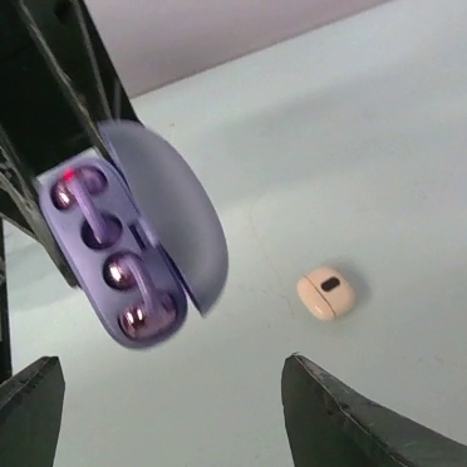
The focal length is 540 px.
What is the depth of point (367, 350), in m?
0.50
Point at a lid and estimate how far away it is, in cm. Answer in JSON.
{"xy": [175, 206], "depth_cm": 14.5}
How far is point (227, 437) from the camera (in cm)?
50.3
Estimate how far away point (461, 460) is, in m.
0.08
